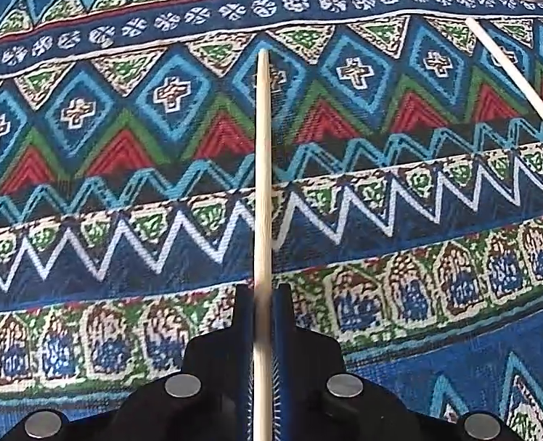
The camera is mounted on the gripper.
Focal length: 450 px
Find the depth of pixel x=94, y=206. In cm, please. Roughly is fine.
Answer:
I'd estimate 14cm.
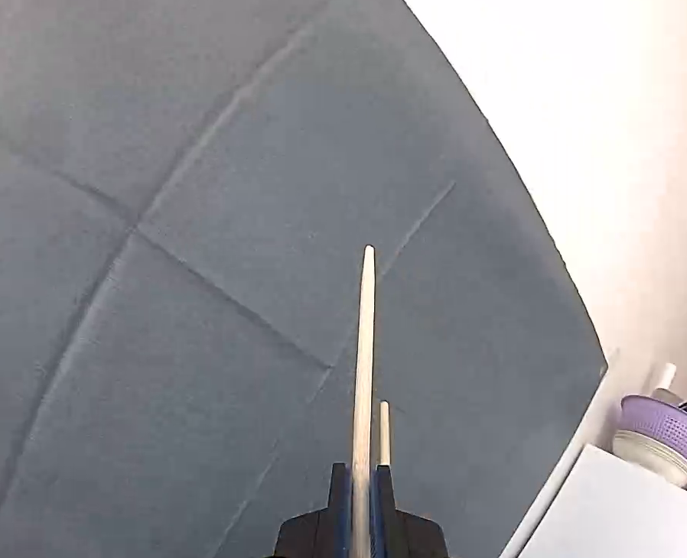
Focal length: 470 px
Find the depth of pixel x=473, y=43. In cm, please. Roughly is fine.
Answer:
I'd estimate 44cm.
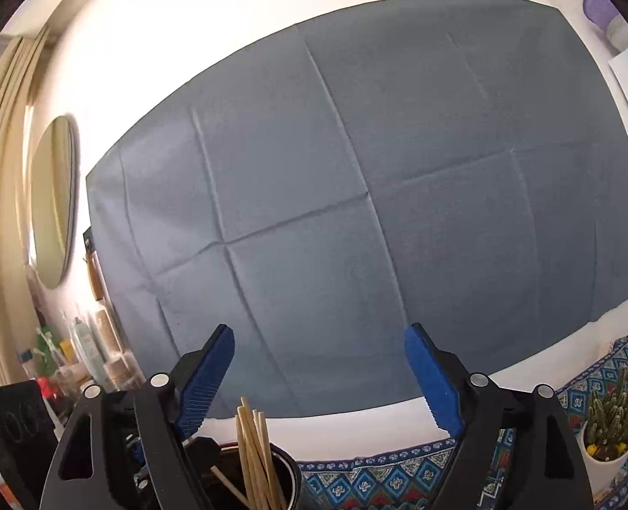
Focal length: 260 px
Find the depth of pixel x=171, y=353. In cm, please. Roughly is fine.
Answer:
I'd estimate 43cm.
